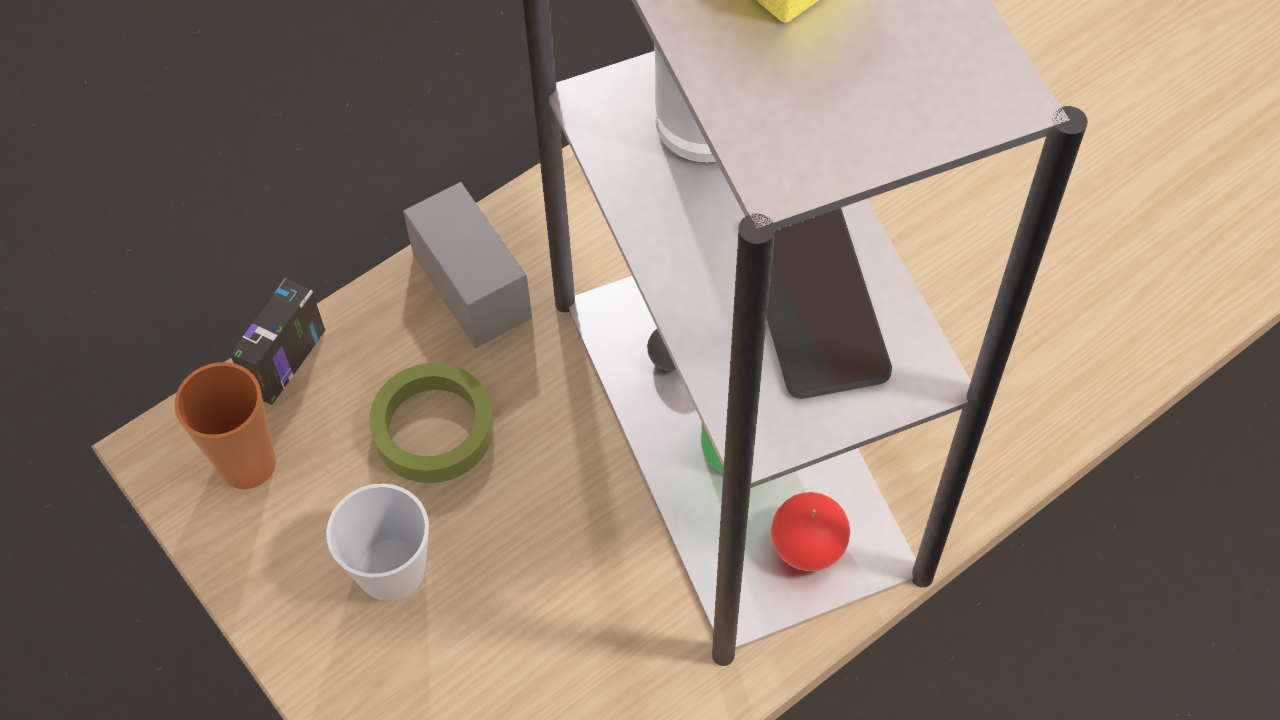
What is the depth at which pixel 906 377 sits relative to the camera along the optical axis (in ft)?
3.798

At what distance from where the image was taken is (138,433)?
1.488 m

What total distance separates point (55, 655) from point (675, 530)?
0.962 meters

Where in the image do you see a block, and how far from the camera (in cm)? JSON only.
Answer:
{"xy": [468, 264], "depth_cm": 148.4}

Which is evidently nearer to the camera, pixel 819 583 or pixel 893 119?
pixel 893 119

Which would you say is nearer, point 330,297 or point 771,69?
point 771,69

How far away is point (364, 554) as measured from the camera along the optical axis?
1.425 meters

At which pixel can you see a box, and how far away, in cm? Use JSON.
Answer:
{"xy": [280, 338], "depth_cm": 146.0}

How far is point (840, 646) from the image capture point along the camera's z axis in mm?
1384

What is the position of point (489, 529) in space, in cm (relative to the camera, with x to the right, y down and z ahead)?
(-12.4, 13.9, 143.9)

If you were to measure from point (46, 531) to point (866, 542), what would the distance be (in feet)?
3.756

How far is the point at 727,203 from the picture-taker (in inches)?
48.40

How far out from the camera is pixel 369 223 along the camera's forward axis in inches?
92.11

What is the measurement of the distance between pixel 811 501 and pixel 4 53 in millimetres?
1622

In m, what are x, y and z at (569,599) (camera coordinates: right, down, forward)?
(-0.057, 0.193, 1.407)

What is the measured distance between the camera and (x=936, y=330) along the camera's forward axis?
1.175m

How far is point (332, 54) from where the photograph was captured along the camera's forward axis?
2.485 meters

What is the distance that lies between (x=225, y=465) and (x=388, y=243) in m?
0.943
